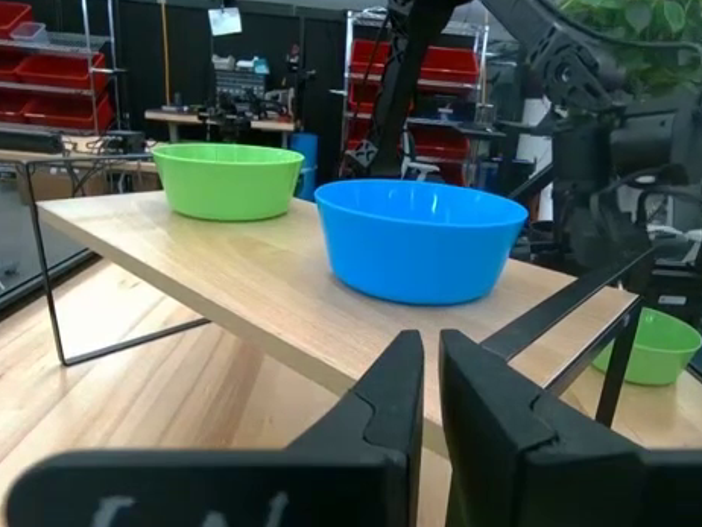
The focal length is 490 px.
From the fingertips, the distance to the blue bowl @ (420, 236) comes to 12 cm.
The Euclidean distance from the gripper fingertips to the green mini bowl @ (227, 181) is 30 cm.
